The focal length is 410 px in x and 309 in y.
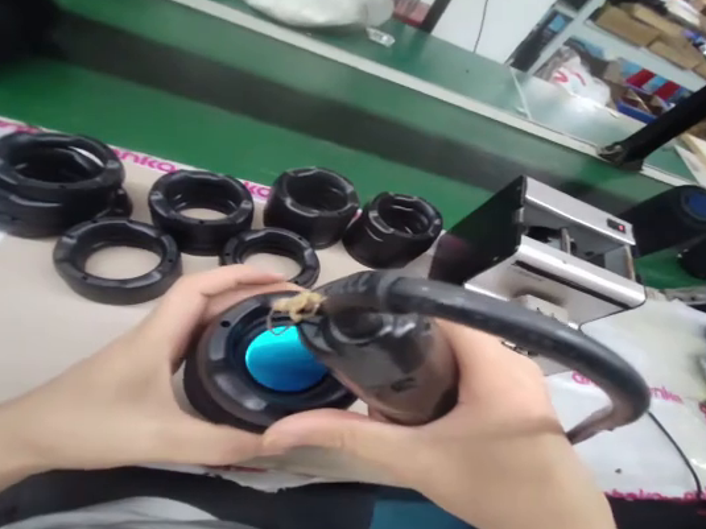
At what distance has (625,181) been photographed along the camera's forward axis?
34.27 inches

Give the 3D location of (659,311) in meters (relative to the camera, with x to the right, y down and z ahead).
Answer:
(0.420, 0.086, 0.555)

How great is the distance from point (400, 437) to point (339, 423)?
2.4 centimetres

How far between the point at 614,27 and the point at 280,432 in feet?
7.499

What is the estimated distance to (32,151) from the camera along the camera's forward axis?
31.0 cm

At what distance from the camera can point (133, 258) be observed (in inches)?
13.35

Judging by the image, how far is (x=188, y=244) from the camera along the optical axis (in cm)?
35.4

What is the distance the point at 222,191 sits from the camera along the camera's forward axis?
14.23 inches

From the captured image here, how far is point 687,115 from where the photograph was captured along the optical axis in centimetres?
72.3

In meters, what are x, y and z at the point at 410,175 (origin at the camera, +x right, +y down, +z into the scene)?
(0.075, -0.152, 0.539)

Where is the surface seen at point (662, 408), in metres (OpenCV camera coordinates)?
(0.344, 0.212, 0.443)

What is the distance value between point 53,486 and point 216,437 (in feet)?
1.199

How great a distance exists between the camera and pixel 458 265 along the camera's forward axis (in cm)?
45.0

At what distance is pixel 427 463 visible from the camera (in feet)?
0.467

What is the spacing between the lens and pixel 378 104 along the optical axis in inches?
26.01
